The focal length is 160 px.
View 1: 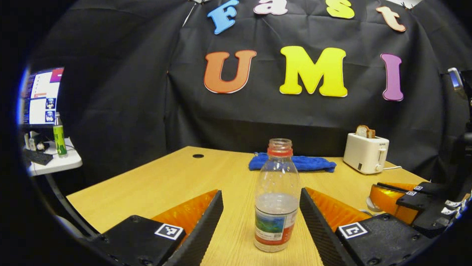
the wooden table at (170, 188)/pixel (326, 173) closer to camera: the wooden table at (170, 188)
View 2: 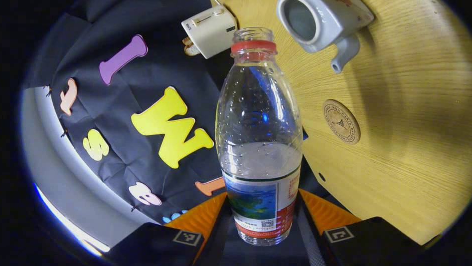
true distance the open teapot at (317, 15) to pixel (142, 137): 83 cm
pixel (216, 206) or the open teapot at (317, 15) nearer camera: the open teapot at (317, 15)
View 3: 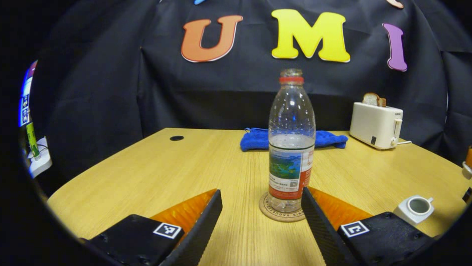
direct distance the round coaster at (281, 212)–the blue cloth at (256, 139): 30 cm
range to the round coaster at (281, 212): 19 cm
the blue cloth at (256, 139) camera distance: 47 cm
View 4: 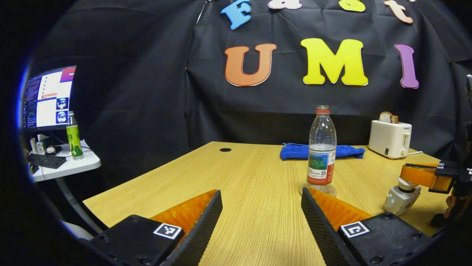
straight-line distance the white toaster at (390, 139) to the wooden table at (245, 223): 59 cm
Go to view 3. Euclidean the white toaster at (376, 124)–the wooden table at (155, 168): 63 cm
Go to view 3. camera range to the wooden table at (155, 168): 33 cm
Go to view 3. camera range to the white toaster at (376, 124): 34 cm
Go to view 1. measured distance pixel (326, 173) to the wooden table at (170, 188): 51 cm
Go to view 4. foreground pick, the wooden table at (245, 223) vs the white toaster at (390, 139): the wooden table
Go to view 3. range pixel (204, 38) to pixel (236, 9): 23 cm
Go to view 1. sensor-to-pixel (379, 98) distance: 51 cm
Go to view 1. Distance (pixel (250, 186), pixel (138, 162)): 61 cm
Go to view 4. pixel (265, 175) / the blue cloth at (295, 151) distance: 19 cm
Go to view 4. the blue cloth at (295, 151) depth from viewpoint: 54 cm
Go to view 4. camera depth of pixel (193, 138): 86 cm
